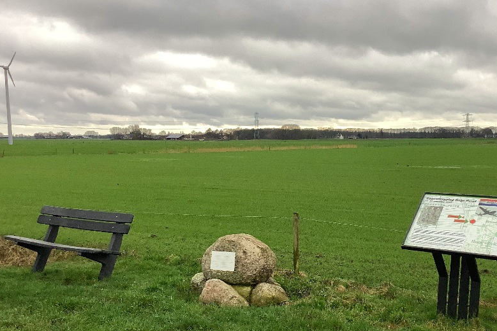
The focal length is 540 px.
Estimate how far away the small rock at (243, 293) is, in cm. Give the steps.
Endpoints: (232, 285), (250, 300)
Real size ≈ 29.6 cm
Size in pixels = √((250 - 232)² + (300 - 285)²) = 23 px
Distance from the camera = focal length · real size / size in pixels = 540 · 29.6 / 23 = 695.0 cm
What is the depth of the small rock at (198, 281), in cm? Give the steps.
Endpoints: (198, 272), (198, 292)
Real size ≈ 26.9 cm
Size in pixels = 292 - 272 = 20 px
Distance from the camera = focal length · real size / size in pixels = 540 · 26.9 / 20 = 726.3 cm
